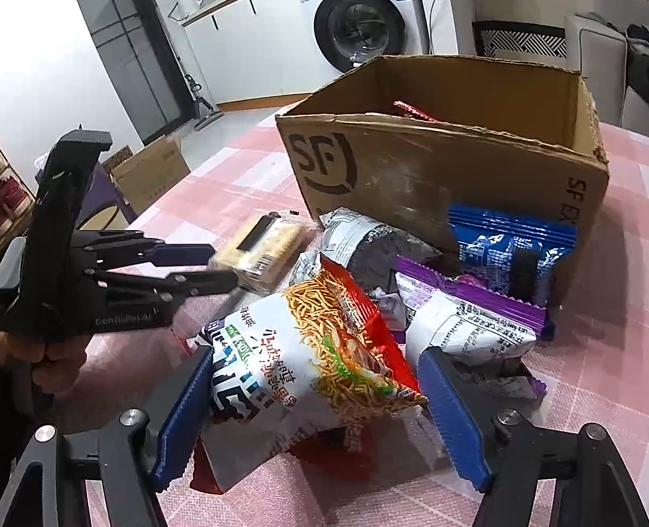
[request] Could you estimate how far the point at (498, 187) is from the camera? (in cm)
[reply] 16.5 centimeters
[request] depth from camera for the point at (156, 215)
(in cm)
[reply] 44.4 centimeters
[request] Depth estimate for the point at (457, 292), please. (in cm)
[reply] 15.2 centimeters
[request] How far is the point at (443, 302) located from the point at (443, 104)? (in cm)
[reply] 27.6 centimeters
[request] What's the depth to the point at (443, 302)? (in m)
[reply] 0.152 meters
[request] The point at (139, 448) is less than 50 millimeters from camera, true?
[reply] no
